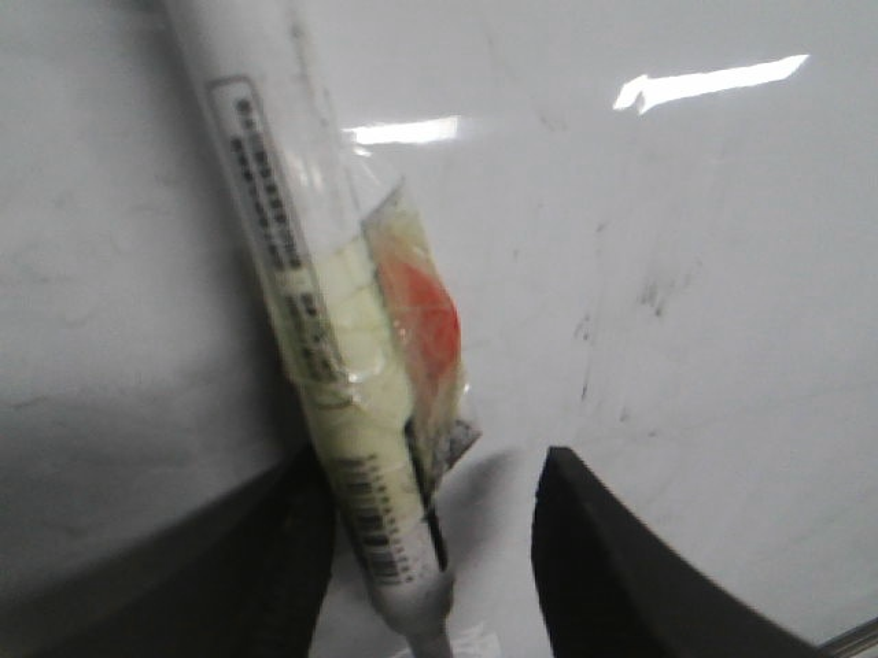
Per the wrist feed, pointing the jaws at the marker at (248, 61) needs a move up.
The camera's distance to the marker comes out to 0.078 meters.
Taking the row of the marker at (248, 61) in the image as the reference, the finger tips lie below it.
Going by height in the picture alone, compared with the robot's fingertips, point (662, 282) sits higher.
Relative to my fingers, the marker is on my left.
